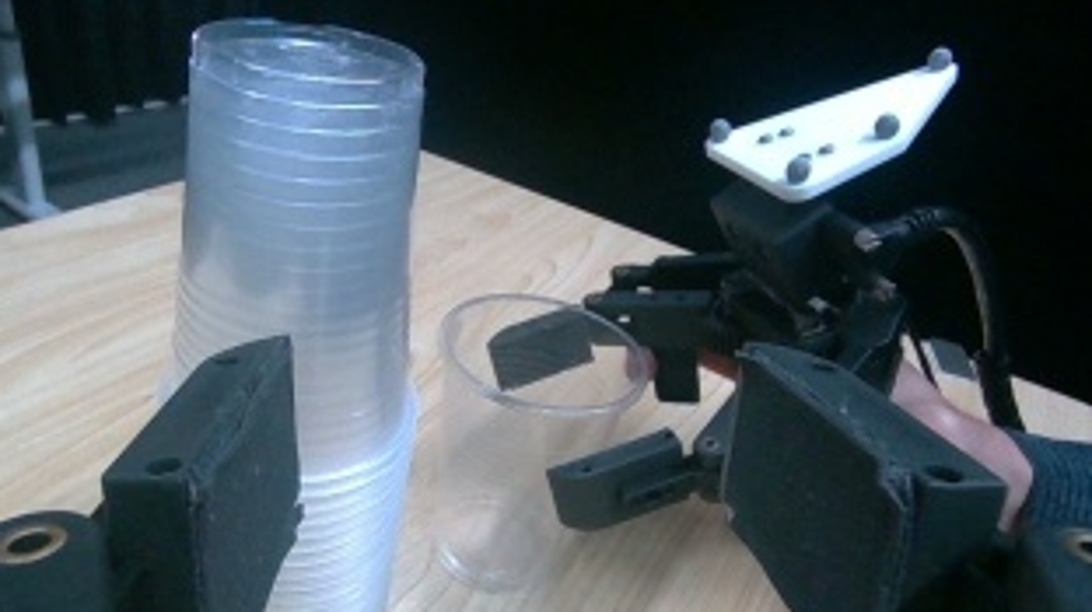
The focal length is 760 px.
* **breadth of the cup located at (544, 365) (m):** 0.05
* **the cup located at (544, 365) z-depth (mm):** 288
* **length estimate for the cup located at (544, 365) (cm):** 10
